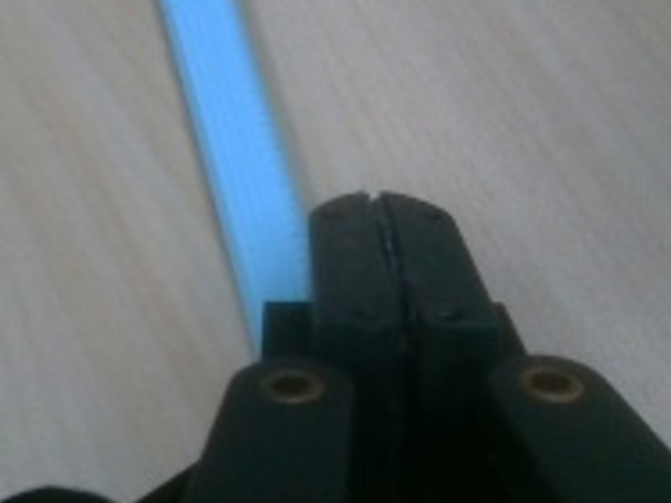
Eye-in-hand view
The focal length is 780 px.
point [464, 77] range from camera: 13 centimeters
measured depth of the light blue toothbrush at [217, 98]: 13 centimeters
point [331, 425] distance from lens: 7 centimeters
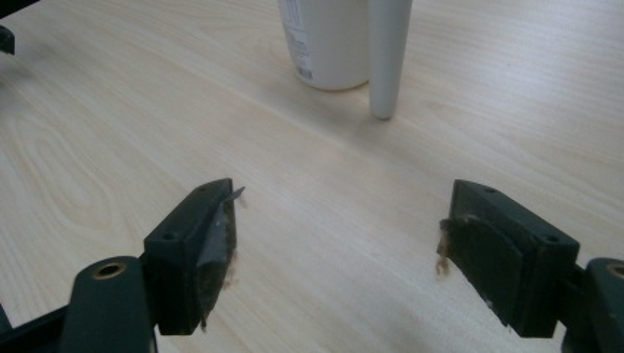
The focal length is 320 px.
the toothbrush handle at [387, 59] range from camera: 18 centimeters
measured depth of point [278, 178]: 20 centimeters
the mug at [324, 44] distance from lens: 21 centimeters
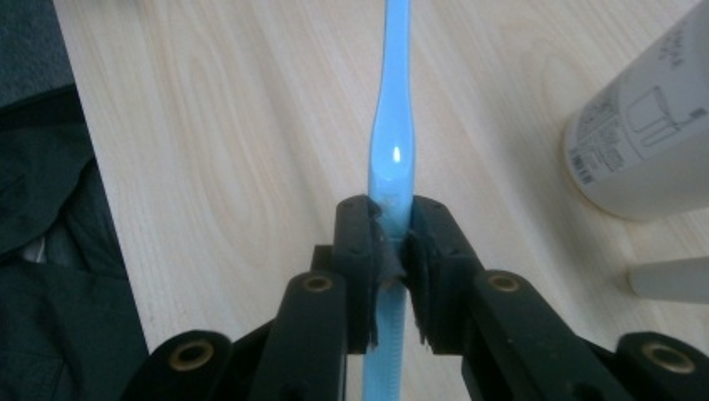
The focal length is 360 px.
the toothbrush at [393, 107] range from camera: 9 centimeters
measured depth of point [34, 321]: 25 centimeters
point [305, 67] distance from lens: 21 centimeters
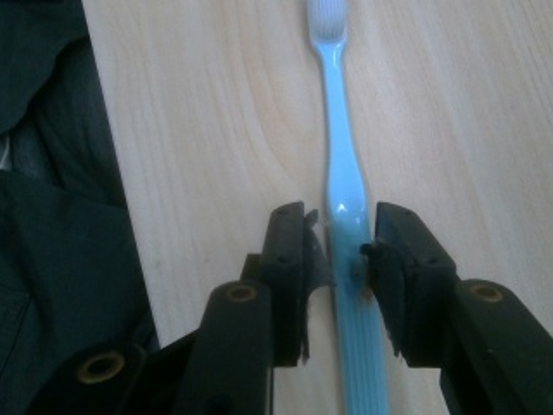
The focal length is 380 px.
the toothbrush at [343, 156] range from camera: 12 centimeters
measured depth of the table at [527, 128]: 12 centimeters
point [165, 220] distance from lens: 13 centimeters
